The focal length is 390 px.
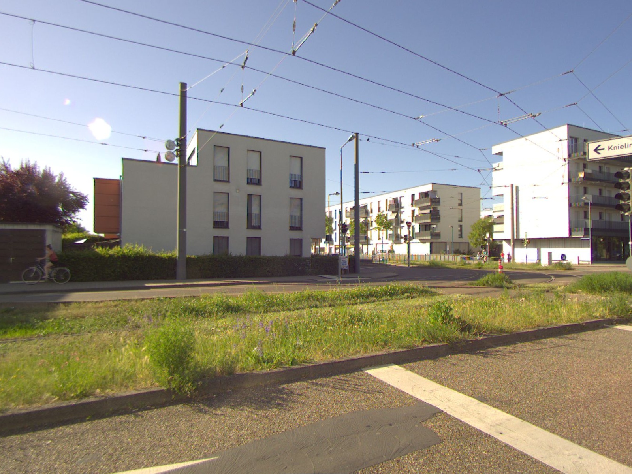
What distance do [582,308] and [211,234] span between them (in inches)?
843

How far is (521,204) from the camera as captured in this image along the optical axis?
52.2 metres

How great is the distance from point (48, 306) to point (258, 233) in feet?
58.4

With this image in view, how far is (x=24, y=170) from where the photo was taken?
24397 millimetres

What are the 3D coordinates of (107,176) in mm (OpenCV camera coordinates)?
(-12524, -3474, 23500)

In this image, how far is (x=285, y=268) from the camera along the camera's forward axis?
2353 centimetres

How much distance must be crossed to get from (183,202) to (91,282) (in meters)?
5.98

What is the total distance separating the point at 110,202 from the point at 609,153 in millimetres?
24170

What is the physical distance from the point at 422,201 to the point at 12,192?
197 feet

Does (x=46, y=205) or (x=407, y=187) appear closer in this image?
(x=46, y=205)

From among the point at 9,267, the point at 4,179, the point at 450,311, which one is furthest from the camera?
the point at 4,179

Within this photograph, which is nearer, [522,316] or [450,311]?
[522,316]

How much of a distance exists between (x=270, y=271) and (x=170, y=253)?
225 inches

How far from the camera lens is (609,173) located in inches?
2018

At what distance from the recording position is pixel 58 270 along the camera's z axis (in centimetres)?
1714

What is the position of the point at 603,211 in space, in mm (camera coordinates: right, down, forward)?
(37736, -3141, 50590)

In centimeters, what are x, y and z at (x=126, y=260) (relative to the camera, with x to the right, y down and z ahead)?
(-933, 112, 1921)

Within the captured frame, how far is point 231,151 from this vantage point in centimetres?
2608

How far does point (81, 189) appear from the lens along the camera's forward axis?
2733cm

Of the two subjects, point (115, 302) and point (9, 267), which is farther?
point (9, 267)

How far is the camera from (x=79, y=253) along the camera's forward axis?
18.4m

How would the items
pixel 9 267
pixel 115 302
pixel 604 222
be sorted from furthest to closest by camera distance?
pixel 604 222
pixel 9 267
pixel 115 302

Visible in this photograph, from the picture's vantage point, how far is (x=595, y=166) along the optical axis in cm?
4990
